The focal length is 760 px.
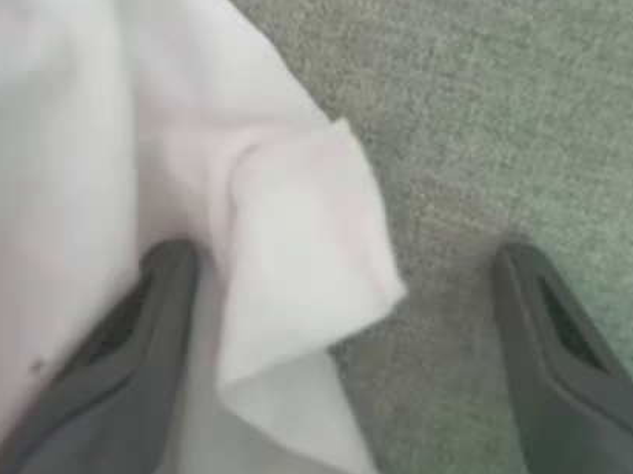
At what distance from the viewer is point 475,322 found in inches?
4.03

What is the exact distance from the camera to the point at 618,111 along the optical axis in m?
0.105

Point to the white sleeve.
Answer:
(91, 88)

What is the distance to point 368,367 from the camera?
4.02 inches

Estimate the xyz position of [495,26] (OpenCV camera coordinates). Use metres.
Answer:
(0.026, -0.031, 0.109)

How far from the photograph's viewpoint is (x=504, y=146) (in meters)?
0.106

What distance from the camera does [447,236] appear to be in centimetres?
10.4

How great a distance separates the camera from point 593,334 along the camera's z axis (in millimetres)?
91

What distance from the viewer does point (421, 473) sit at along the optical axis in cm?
10.0

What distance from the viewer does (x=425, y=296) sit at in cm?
10.3
